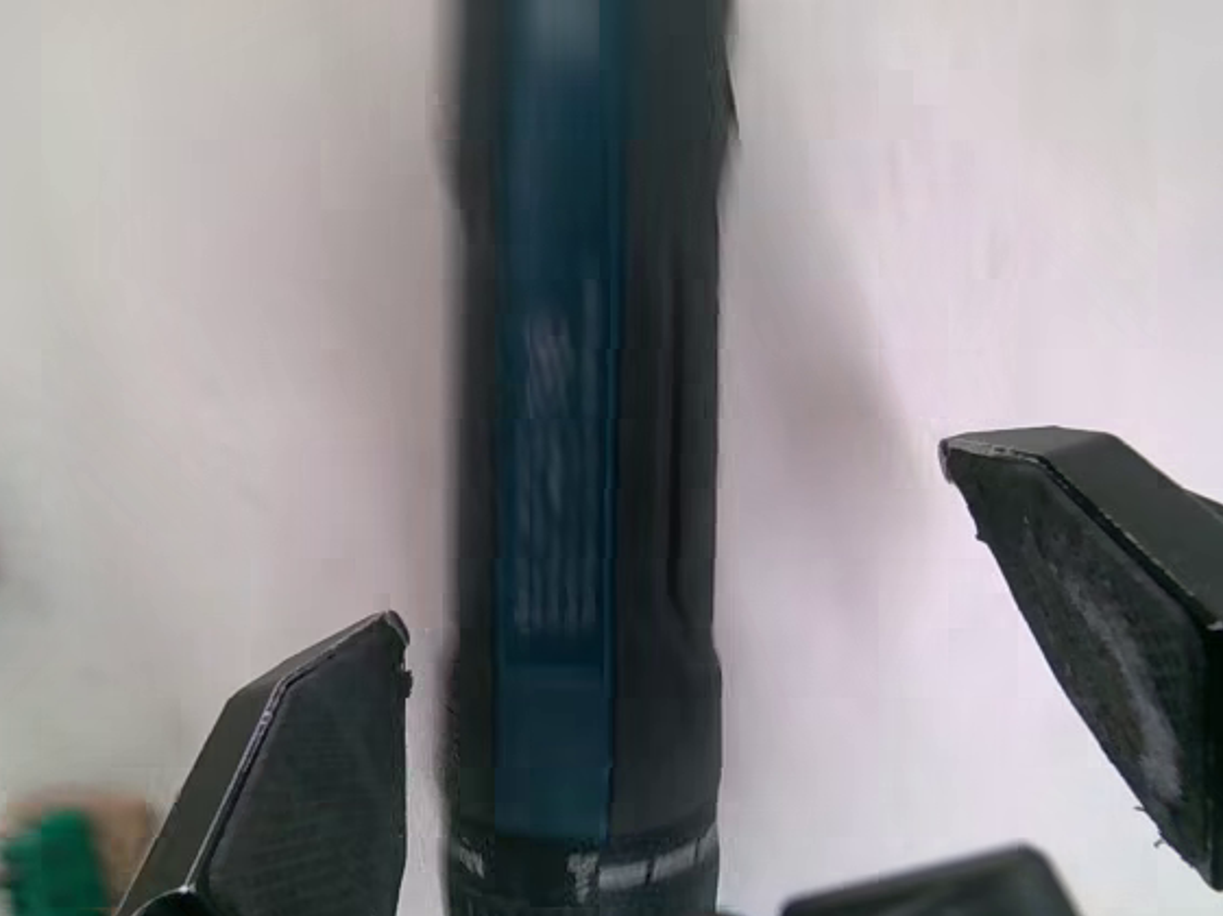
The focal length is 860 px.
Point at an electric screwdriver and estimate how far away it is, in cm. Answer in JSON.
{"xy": [596, 114], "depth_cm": 9.2}
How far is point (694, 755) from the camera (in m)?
0.10
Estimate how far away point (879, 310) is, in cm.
11.8
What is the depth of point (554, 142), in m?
0.09
